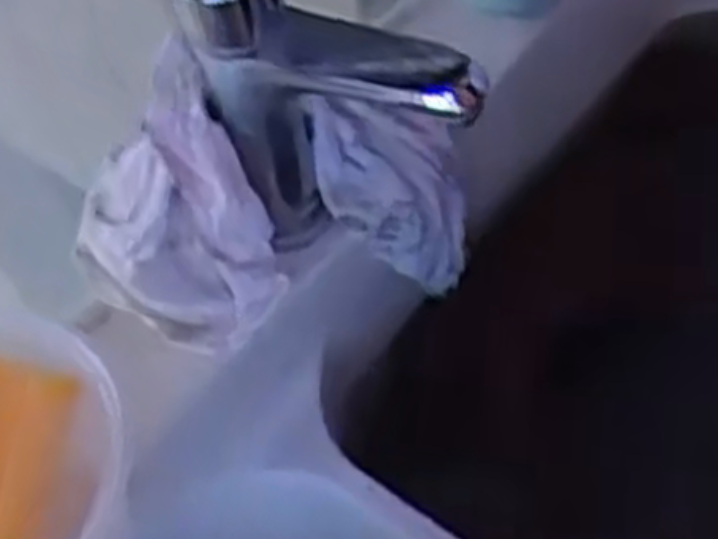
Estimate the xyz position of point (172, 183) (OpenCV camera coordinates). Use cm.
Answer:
(-8.0, -3.7, 56.0)

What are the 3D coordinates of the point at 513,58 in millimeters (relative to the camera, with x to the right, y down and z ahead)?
(91, -124, 731)

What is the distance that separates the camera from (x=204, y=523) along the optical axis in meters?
0.641

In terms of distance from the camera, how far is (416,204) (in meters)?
0.641

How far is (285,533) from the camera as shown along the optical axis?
2.120ft

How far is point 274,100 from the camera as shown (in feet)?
1.801

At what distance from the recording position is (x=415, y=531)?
0.611m

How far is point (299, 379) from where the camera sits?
0.634 m

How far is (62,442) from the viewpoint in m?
0.515

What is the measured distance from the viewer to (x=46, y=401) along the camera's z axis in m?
0.518

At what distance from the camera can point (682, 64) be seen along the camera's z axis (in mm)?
797
